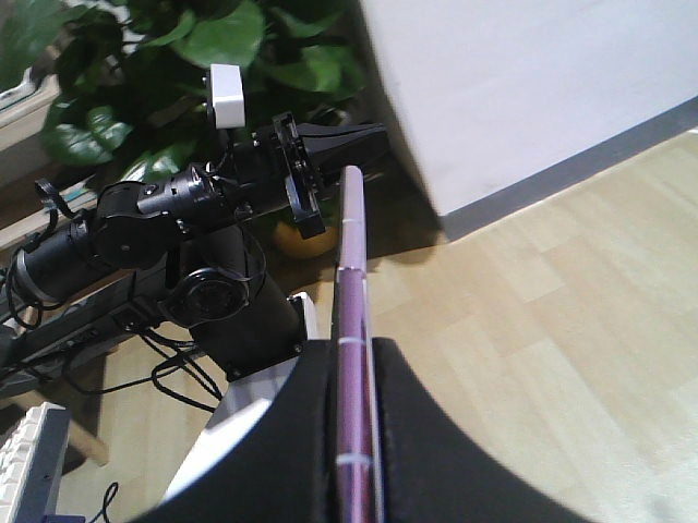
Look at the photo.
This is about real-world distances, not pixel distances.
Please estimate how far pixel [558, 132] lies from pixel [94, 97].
122 centimeters
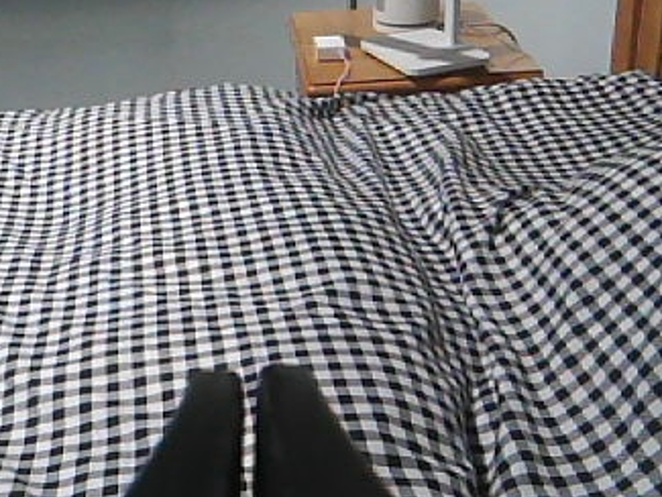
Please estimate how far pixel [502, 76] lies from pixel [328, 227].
80 centimeters
